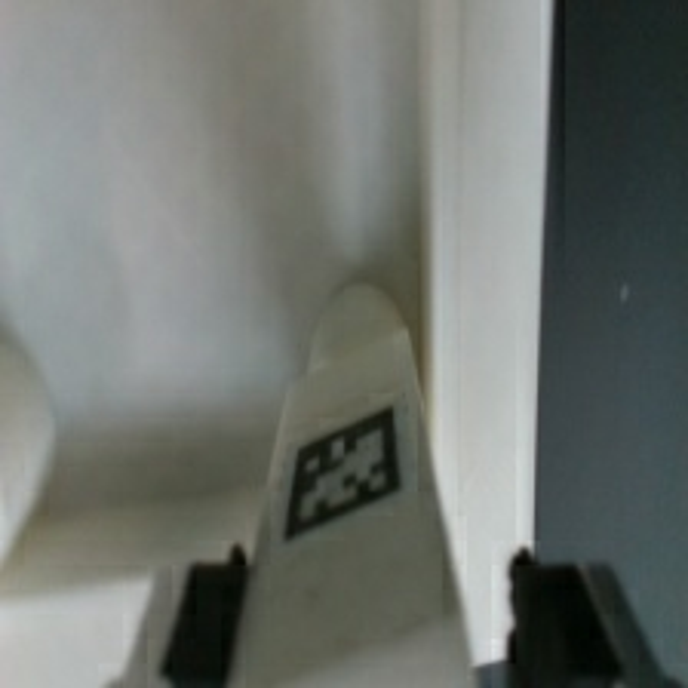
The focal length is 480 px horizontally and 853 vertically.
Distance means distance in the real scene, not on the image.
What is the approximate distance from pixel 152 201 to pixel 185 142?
0.01 m

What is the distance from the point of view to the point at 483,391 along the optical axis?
0.426ft

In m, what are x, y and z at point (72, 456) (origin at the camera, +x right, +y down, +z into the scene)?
(-0.092, 0.022, 0.161)

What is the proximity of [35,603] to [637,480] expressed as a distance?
19.2 centimetres

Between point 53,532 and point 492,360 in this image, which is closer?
point 492,360

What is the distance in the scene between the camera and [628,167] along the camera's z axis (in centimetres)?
14.8

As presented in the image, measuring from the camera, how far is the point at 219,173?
146mm

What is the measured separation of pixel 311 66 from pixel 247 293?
1.72 inches

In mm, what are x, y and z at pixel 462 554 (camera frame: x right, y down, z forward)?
(32, 35, 138)

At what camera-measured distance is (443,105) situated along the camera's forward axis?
116mm

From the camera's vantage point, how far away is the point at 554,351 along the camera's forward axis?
0.16 m

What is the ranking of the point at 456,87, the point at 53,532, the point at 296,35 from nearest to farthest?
the point at 456,87, the point at 296,35, the point at 53,532

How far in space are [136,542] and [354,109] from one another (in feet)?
0.33

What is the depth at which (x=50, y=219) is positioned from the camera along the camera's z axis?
0.15 meters

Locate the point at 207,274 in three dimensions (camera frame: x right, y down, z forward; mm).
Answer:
(-44, -11, 151)

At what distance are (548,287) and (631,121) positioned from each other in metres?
0.04

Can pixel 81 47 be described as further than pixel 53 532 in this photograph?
No

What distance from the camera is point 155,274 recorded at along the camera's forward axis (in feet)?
0.50

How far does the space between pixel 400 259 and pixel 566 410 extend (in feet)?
0.21

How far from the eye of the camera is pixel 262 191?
0.15 metres

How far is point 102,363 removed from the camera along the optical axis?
0.16 meters

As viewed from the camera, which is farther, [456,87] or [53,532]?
[53,532]

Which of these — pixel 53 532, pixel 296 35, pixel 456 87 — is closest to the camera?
pixel 456 87
